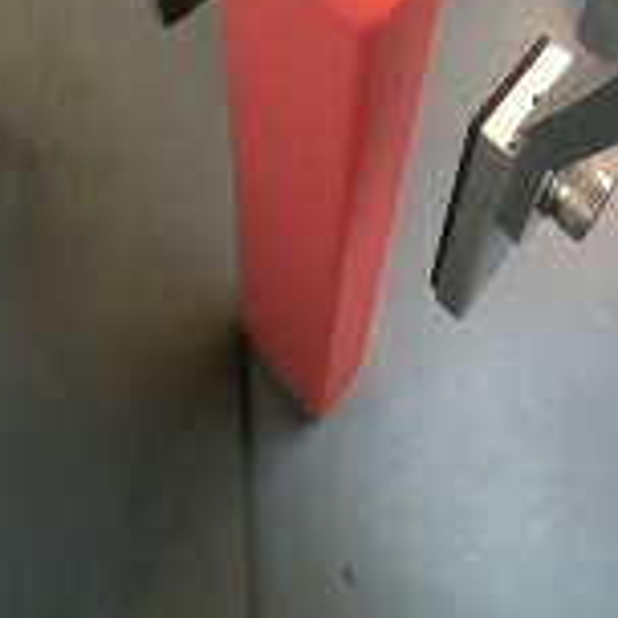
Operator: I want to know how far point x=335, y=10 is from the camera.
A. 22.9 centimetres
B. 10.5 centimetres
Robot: B
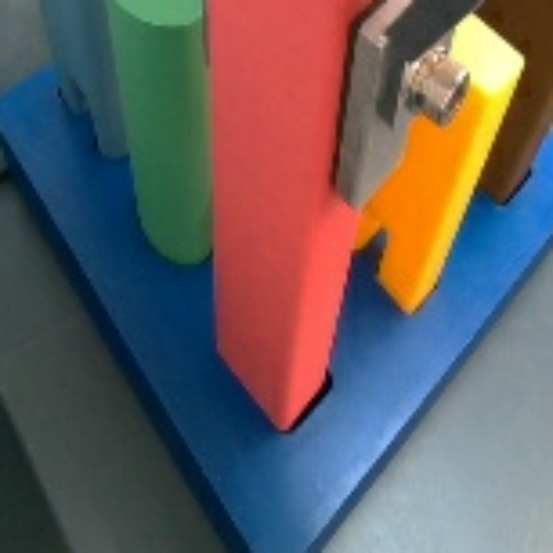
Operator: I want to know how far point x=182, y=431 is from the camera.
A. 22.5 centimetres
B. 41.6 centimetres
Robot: A
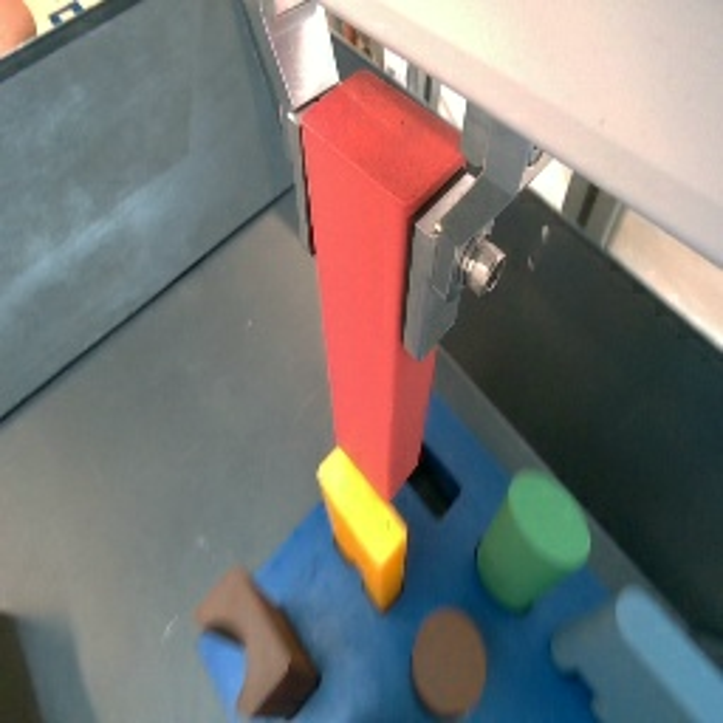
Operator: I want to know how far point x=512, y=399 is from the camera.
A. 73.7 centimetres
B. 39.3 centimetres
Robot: B
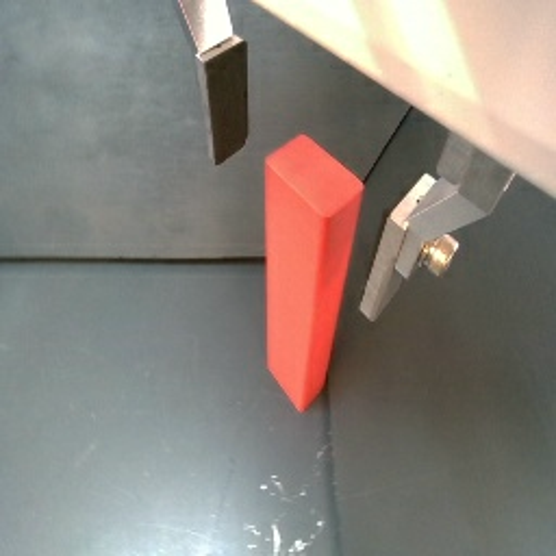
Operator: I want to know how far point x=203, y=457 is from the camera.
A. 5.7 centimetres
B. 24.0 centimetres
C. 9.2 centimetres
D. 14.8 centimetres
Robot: B
